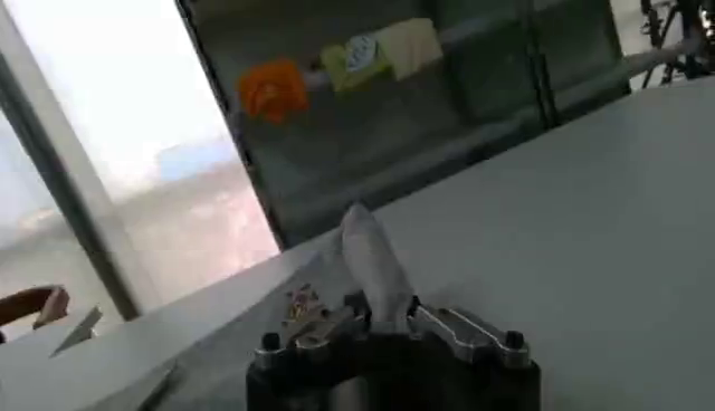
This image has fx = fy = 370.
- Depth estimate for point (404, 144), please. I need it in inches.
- 61.1 in.
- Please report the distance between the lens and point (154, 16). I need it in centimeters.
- 141.2 cm.
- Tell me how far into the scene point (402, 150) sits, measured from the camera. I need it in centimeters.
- 145.8 cm.
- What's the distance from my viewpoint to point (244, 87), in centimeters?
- 100.6 cm.
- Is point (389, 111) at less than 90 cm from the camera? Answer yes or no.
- No.
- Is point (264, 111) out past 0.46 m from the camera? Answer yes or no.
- Yes.
